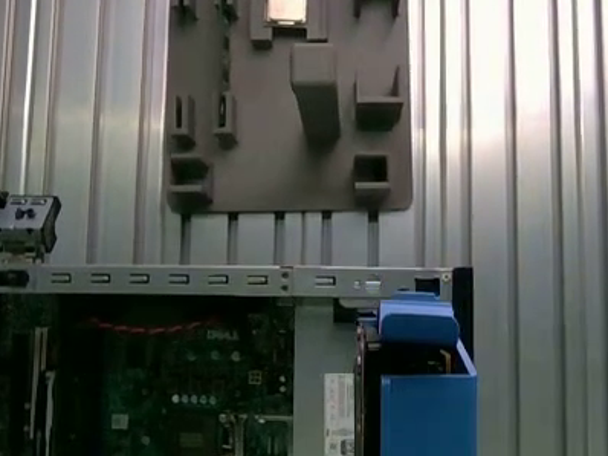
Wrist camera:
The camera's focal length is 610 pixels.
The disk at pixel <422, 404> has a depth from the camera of 5 in.
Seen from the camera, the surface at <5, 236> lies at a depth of 16 in.
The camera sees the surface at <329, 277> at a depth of 13 in.
